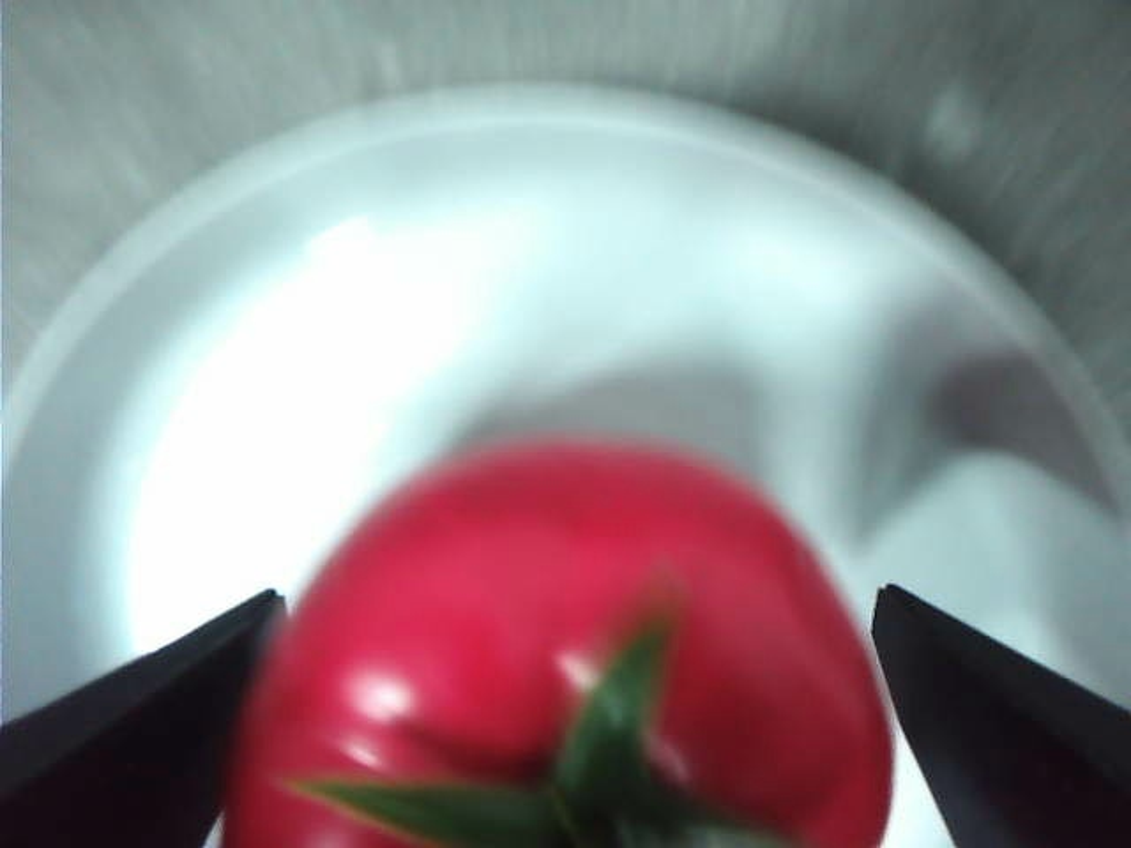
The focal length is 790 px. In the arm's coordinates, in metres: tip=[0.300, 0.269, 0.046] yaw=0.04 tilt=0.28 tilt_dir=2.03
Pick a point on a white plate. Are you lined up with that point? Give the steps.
White plate: pixel (417, 278)
Going straight down, the gripper lands at: (585, 613)
Gap right in the image ≈ -0.028 m
Gap up in the image ≈ 0.051 m
Image right, in the arm's axes = (cos(yaw), sin(yaw)) = (cos(0.04), sin(0.04)) = (0.999, 0.040)
Image up, in the arm's axes = (-sin(yaw), cos(yaw)) = (-0.040, 0.999)
Move = gap right * image right + gap up * image up = -0.028 * (0.999, 0.040) + 0.051 * (-0.040, 0.999) = (-0.030, 0.050) m
Target = tip + move = (0.300, 0.269) + (-0.030, 0.050) = (0.270, 0.319) m
Distance to move = sqrt((-0.030)^2 + 0.050^2) = 0.058 m
Lined up (within 0.02 m)? 0.058 >= 0.02, so no
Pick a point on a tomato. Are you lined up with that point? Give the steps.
Tomato: pixel (449, 643)
Going straight down, the gripper lands at: (585, 613)
Gap right in the image ≈ -0.011 m
Gap up in the image ≈ 0.009 m, ignoring height (the point only appears below the landing spot because of the viewpoint)
Image right, in the arm's axes = (cos(yaw), sin(yaw)) = (cos(0.04), sin(0.04)) = (0.999, 0.040)
Image up, in the arm's axes = (-sin(yaw), cos(yaw)) = (-0.040, 0.999)
Move = gap right * image right + gap up * image up = -0.011 * (0.999, 0.040) + 0.009 * (-0.040, 0.999) = (-0.011, 0.009) m
Target = tip + move = (0.300, 0.269) + (-0.011, 0.009) = (0.289, 0.278) m
Distance to move = sqrt((-0.011)^2 + 0.009^2) = 0.014 m
Lined up (within 0.02 m)? 0.014 < 0.02, so yes
